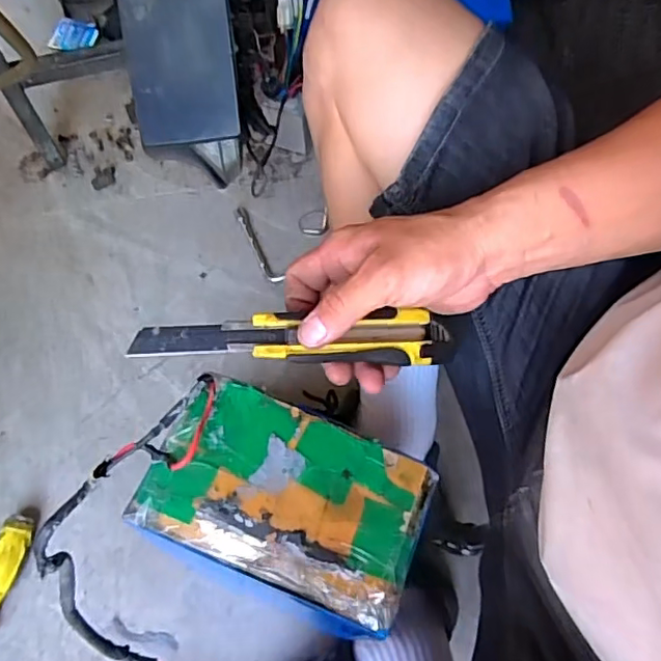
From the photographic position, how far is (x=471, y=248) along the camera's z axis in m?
0.356

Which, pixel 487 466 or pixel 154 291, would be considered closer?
pixel 487 466

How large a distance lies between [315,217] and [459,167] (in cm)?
43.0

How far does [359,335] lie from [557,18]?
0.840m

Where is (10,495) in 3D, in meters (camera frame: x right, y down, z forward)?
(-0.362, 0.187, 0.683)

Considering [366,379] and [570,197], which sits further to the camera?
[366,379]

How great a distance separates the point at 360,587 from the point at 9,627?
0.470 meters

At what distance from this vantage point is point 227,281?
2.656ft

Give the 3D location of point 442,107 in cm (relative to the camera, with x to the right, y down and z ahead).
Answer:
(7.9, -15.7, 42.7)

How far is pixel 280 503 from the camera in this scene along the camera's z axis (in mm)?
376

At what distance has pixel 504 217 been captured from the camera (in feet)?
1.173

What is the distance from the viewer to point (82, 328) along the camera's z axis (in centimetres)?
75.7

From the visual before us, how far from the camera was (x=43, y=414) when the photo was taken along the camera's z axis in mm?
718

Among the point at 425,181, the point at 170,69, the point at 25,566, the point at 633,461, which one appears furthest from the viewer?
the point at 25,566

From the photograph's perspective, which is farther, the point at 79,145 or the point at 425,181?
the point at 79,145

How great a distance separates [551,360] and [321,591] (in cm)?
22.5

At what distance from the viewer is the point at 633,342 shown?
334mm

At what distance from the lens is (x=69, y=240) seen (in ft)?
2.676

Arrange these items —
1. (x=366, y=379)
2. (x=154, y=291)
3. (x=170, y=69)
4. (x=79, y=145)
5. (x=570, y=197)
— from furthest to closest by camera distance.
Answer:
(x=79, y=145), (x=154, y=291), (x=170, y=69), (x=366, y=379), (x=570, y=197)

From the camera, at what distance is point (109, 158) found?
0.879m

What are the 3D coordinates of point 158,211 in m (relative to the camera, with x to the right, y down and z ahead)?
(-0.241, -0.167, 0.847)

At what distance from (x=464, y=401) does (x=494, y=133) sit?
0.208 m

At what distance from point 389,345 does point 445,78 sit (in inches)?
7.85
